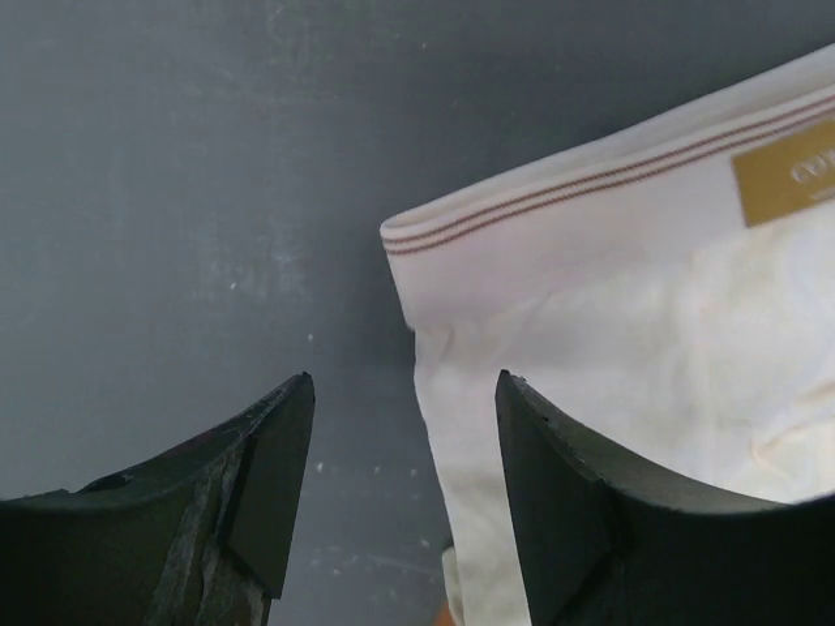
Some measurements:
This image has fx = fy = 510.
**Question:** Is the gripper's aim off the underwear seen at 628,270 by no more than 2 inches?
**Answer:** No

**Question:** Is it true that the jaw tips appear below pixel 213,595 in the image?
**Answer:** No

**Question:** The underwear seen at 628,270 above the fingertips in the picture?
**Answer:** Yes

